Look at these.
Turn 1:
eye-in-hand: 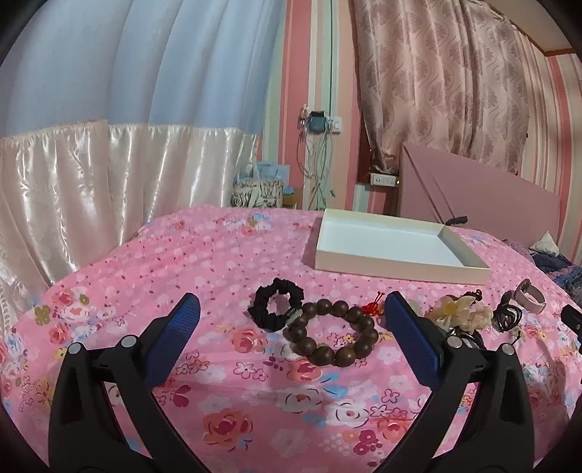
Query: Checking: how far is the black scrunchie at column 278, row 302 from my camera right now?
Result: 0.262 m.
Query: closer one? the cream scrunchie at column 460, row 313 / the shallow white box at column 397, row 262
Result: The cream scrunchie.
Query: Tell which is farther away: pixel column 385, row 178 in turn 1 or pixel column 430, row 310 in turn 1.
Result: Pixel column 385, row 178 in turn 1.
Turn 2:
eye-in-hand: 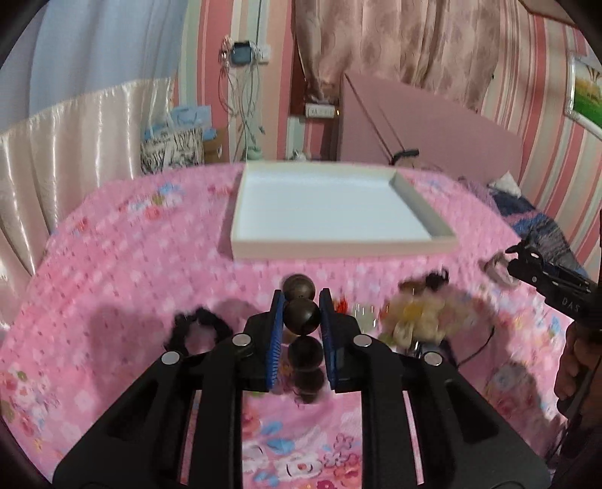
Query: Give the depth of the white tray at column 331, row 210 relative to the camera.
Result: 0.376 m.
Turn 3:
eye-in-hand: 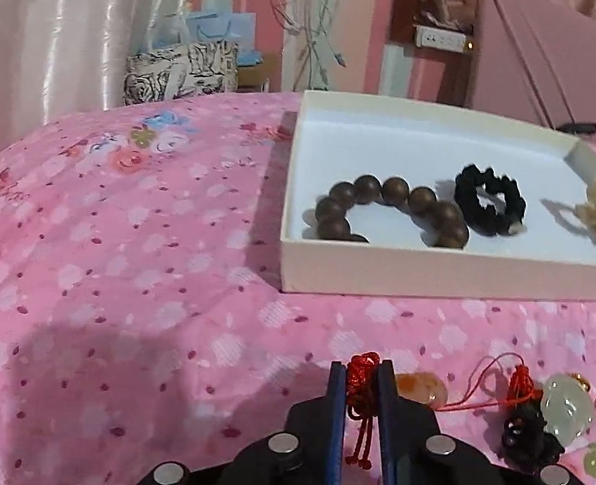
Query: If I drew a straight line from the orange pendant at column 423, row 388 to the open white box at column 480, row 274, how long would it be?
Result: 0.068 m.
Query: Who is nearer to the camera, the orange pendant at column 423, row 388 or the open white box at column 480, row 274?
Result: The orange pendant.
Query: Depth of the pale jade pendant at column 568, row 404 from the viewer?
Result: 0.110 m.
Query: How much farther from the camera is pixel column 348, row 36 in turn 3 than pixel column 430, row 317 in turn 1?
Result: 0.704 m.
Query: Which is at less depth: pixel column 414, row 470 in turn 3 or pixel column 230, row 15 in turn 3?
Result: Pixel column 414, row 470 in turn 3.
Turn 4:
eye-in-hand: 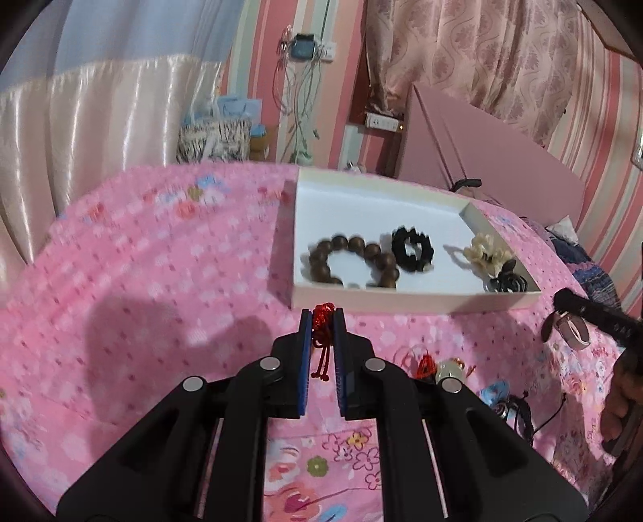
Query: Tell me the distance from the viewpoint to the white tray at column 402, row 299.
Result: 0.205 m.
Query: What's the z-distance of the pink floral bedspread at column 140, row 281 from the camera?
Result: 0.185 m.
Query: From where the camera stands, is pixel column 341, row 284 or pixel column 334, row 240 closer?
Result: Pixel column 341, row 284.
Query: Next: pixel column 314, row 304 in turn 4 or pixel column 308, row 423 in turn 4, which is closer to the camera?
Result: Pixel column 308, row 423 in turn 4.
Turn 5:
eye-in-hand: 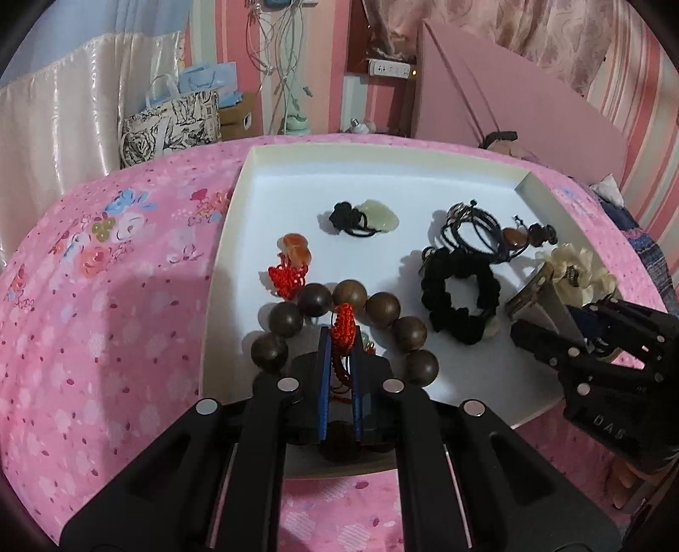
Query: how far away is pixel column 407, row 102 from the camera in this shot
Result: 0.781 m.
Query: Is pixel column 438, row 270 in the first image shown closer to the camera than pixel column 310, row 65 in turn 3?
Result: Yes.
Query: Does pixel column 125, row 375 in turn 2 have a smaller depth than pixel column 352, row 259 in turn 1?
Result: Yes.
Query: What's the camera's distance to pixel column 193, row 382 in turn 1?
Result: 0.141 m.
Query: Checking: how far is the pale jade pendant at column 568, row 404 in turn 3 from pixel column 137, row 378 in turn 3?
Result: 0.182 m.
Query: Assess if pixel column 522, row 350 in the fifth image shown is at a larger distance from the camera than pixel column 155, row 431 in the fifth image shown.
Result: Yes.
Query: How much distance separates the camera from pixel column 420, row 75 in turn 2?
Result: 0.934 m.
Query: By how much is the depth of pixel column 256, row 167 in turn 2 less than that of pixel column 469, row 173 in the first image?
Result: 0.586 m.
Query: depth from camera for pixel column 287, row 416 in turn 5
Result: 0.069 m.
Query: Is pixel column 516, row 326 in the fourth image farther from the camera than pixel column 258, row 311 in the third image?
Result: Yes.
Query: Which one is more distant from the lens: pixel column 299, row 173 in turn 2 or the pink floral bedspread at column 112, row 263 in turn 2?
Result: Pixel column 299, row 173 in turn 2.
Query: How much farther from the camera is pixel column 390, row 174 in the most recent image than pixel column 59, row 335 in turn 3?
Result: 0.090 m.
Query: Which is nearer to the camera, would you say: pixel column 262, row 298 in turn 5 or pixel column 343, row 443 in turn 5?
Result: Pixel column 343, row 443 in turn 5.
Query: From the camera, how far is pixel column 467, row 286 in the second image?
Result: 0.264 m.
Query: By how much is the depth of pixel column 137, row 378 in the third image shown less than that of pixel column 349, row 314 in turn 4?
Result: 0.071 m.
